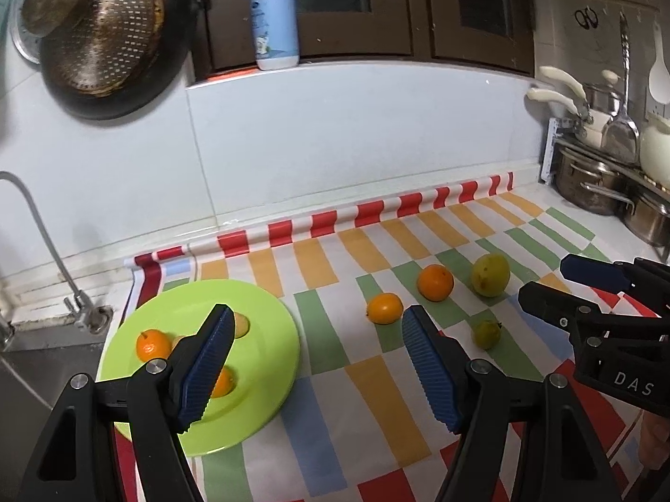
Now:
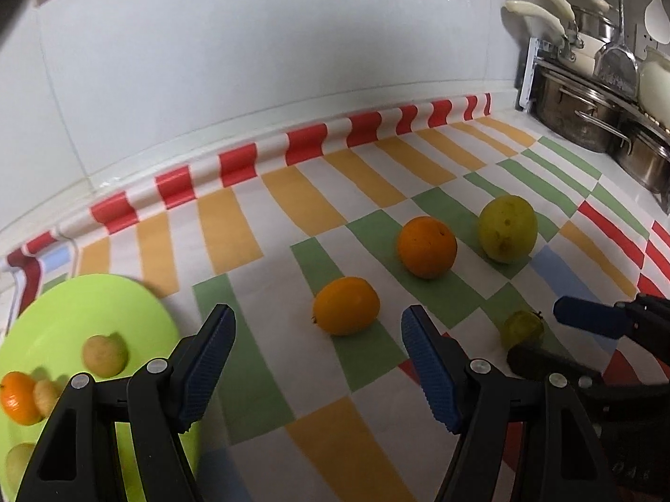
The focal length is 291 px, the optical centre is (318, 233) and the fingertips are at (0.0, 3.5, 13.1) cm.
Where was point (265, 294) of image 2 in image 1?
[338, 301]
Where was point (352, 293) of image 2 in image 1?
[387, 302]
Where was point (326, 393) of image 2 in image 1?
[369, 352]
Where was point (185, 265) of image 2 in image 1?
[287, 282]
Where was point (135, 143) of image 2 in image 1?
[254, 199]
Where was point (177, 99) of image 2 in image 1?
[286, 174]
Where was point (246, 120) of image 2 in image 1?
[331, 193]
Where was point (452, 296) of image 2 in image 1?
[447, 311]
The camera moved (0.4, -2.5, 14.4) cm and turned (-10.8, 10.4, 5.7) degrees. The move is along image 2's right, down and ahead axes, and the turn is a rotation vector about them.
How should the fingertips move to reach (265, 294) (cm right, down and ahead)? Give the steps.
Same point in image 1: (338, 301)
Lens distortion: small
With the camera's turn undone = (338, 301) rotated by (10.8, -10.4, -5.7) degrees = (289, 245)
Shift in y = 245 - 294 = -49 px
Pixels from centre = 245 - 233 = 12 px
Depth = (focal length * move down - pixels from centre * move ahead) / shift = (291 * (-2.5) - 12 * 14.4) / (-49) = (-727.5 - 172.8) / (-49) = -900.3 / (-49) = 18.4 cm
Right of the camera = (x - centre x) * depth / focal length = (265 - 318) * 18.4 / 291 = -3.4 cm
Down from the camera = (y - centre y) * depth / focal length = (294 - 233) * 18.4 / 291 = 3.9 cm
Offset = (right, down, depth) - fingertips = (-3.4, 3.9, 18.4) - (0.0, 3.5, 13.1) = (-3.4, 0.4, 5.3) cm
Between the fingers? no
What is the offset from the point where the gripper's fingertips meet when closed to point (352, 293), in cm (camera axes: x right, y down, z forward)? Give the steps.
Same point in image 1: (387, 302)
Lens distortion: small
With the camera's turn undone = (387, 302) rotated by (10.8, -10.4, -5.7) degrees = (335, 241)
Shift in y = 241 - 293 = -52 px
Pixels from centre = 241 - 233 = 8 px
Depth = (focal length * move down - pixels from centre * move ahead) / shift = (291 * (-2.5) - 8 * 14.4) / (-52) = (-727.5 - 115.2) / (-52) = -842.7 / (-52) = 16.2 cm
Right of the camera = (x - centre x) * depth / focal length = (352 - 318) * 16.2 / 291 = 1.9 cm
Down from the camera = (y - centre y) * depth / focal length = (293 - 233) * 16.2 / 291 = 3.3 cm
Offset = (right, down, depth) - fingertips = (1.9, 3.3, 16.2) - (0.0, 3.5, 13.1) = (1.9, -0.2, 3.1) cm
Between the fingers? no
